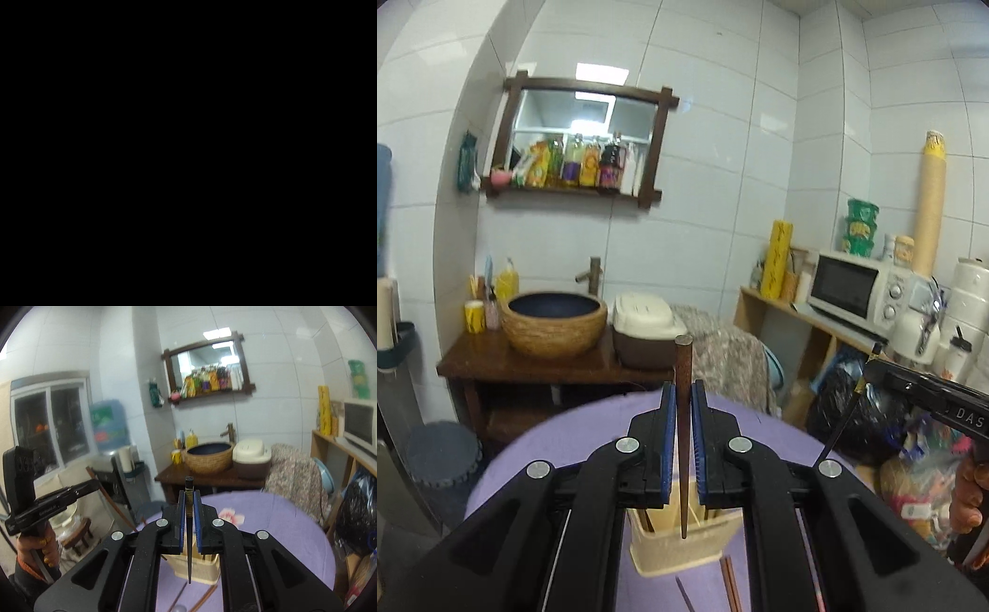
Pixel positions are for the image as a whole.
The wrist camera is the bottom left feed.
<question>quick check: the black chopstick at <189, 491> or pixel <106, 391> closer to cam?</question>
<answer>The black chopstick at <189, 491>, by the look of it.</answer>
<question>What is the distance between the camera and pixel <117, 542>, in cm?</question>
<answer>It's 5.7 centimetres away.</answer>
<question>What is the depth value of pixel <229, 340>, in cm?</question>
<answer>Maybe 86.5 centimetres.</answer>
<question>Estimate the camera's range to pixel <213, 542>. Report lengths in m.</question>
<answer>Close to 0.065 metres.</answer>
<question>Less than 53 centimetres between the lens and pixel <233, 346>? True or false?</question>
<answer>False.</answer>
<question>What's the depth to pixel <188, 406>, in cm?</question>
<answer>Roughly 125.8 centimetres.</answer>
